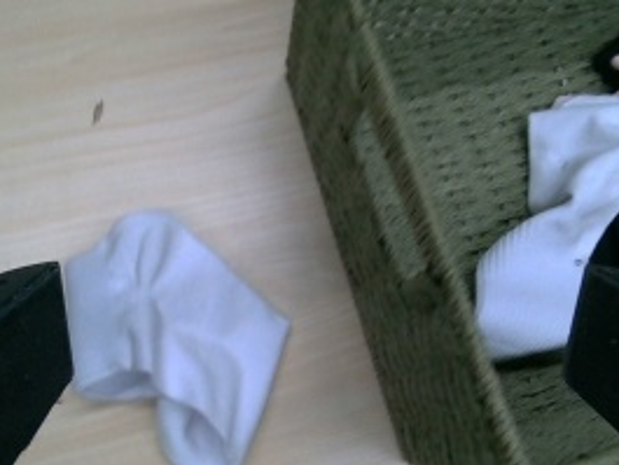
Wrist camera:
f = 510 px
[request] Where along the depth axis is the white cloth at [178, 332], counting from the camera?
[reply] Around 27.1 cm.
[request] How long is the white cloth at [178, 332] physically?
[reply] About 13.2 cm, I think.
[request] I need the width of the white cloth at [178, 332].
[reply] I'd estimate 8.9 cm.
